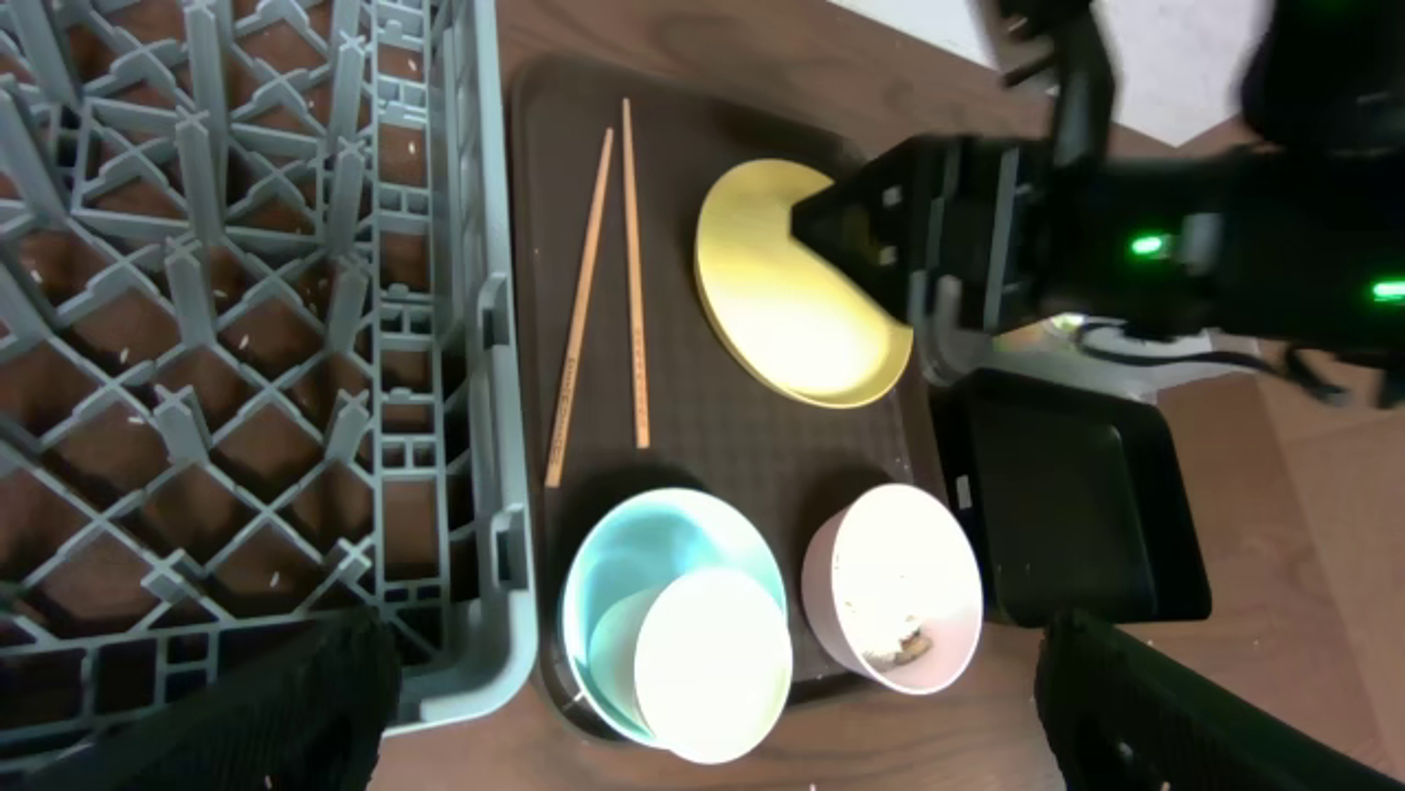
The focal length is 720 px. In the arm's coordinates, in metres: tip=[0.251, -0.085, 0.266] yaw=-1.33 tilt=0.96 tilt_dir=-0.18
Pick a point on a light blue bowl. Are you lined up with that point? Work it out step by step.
Light blue bowl: pixel (670, 535)
Going straight down, the gripper lands at: (390, 670)
Error right in the picture ~ 0.123 m
Error up in the picture ~ 0.070 m
Picture right, in the arm's axes = (cos(yaw), sin(yaw)) = (cos(-1.33), sin(-1.33)) = (0.238, -0.971)
Picture up, in the arm's axes = (-sin(yaw), cos(yaw)) = (0.971, 0.238)
Move = error right * picture right + error up * picture up = 0.123 * (0.238, -0.971) + 0.070 * (0.971, 0.238) = (0.097, -0.103) m
Target = tip + move = (0.251, -0.085) + (0.097, -0.103) = (0.348, -0.188) m
Length of the move = sqrt(0.097**2 + (-0.103)**2) = 0.141 m
Lined up (within 0.02 m)? 0.141 >= 0.02, so no
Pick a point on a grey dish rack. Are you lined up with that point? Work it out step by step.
Grey dish rack: pixel (266, 464)
Going straight down, the gripper lands at: (390, 670)
Error right in the picture ~ -0.065 m
Error up in the picture ~ 0.082 m
Picture right, in the arm's axes = (cos(yaw), sin(yaw)) = (cos(-1.33), sin(-1.33)) = (0.238, -0.971)
Picture up, in the arm's axes = (-sin(yaw), cos(yaw)) = (0.971, 0.238)
Move = error right * picture right + error up * picture up = -0.065 * (0.238, -0.971) + 0.082 * (0.971, 0.238) = (0.064, 0.083) m
Target = tip + move = (0.251, -0.085) + (0.064, 0.083) = (0.315, -0.002) m
Length of the move = sqrt(0.064**2 + 0.083**2) = 0.105 m
Lined up (within 0.02 m)? 0.105 >= 0.02, so no
